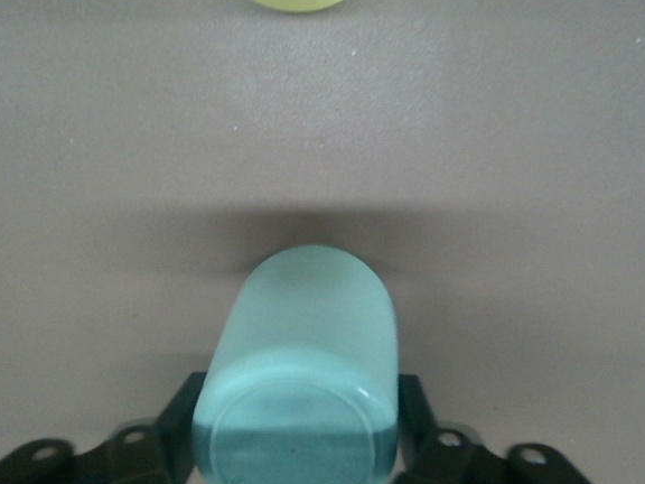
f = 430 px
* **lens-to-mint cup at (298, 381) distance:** 11 cm.
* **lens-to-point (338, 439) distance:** 12 cm.
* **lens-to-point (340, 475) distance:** 12 cm.
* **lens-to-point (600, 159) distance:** 18 cm.
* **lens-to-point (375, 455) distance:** 12 cm.
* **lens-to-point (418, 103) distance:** 17 cm.
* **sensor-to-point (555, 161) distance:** 18 cm.
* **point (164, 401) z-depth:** 20 cm.
